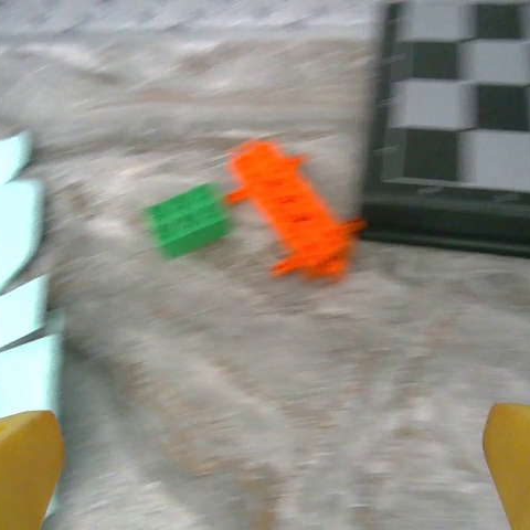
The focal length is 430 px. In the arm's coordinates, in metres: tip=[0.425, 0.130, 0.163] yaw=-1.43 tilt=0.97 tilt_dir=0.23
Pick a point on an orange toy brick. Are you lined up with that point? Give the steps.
Orange toy brick: at (317, 240)
Where the gripper would land if lowered straight down: (309, 477)
Error right in the picture ≈ 0.013 m
Error up in the picture ≈ 0.122 m
Picture right, in the arm's axes = (cos(yaw), sin(yaw)) = (cos(-1.43), sin(-1.43)) = (0.140, -0.990)
Picture up, in the arm's axes = (-sin(yaw), cos(yaw)) = (0.990, 0.140)
Move = error right × picture right + error up × picture up = 0.013 × (0.140, -0.990) + 0.122 × (0.990, 0.140) = (0.123, 0.004) m
Goal = tip + move = (0.425, 0.130) + (0.123, 0.004) = (0.548, 0.134) m
Length of the move = √(0.123² + 0.004²) = 0.123 m
Lined up (within 0.02 m)? 0.123 ≥ 0.02, so no
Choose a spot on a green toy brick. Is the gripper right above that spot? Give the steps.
Green toy brick: at (192, 220)
Where the gripper would land if lowered straight down: (309, 477)
Error right in the picture ≈ -0.063 m
Error up in the picture ≈ 0.144 m
Picture right, in the arm's axes = (cos(yaw), sin(yaw)) = (cos(-1.43), sin(-1.43)) = (0.140, -0.990)
Picture up, in the arm's axes = (-sin(yaw), cos(yaw)) = (0.990, 0.140)
Move = error right × picture right + error up × picture up = -0.063 × (0.140, -0.990) + 0.144 × (0.990, 0.140) = (0.134, 0.083) m
Goal = tip + move = (0.425, 0.130) + (0.134, 0.083) = (0.559, 0.213) m
Length of the move = √(0.134² + 0.083²) = 0.158 m
Lined up (within 0.02 m)? 0.158 ≥ 0.02, so no
